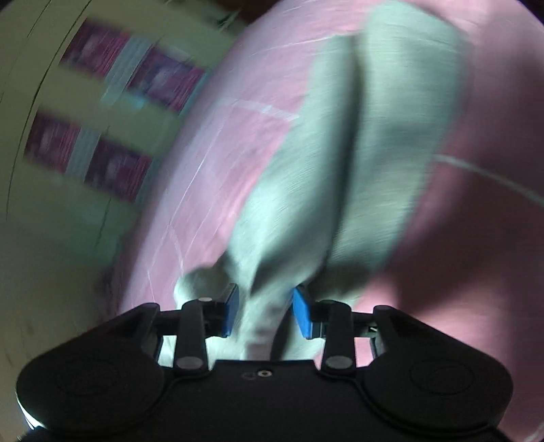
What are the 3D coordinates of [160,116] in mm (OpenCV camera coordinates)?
(-825, -867, 1630)

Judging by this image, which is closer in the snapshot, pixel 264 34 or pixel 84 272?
pixel 264 34

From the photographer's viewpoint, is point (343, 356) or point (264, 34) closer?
point (343, 356)

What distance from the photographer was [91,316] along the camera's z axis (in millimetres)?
1313

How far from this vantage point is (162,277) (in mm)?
542

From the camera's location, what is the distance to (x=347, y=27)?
0.918ft

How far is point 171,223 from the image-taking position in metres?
0.620

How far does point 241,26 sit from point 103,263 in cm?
249.1

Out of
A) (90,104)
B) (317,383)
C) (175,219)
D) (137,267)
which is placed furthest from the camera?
(90,104)

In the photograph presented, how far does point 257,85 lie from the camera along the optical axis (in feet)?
1.536

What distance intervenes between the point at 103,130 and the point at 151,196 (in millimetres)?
869

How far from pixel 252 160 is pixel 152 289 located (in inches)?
17.38

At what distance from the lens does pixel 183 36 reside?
1.366 metres

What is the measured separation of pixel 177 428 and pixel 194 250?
1.315 ft

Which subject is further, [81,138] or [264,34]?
[81,138]

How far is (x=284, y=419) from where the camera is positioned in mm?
41

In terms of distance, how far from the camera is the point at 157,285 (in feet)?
1.815

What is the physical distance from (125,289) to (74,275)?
985 millimetres

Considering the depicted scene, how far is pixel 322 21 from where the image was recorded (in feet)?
1.134

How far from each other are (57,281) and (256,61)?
1883mm

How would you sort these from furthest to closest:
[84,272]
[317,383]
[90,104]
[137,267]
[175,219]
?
[84,272] > [90,104] > [137,267] > [175,219] > [317,383]

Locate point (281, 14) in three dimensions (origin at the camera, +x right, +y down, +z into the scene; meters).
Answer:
(0.034, -0.670, 0.565)

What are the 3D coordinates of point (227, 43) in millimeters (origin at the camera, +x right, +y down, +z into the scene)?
(-329, -1433, 1513)
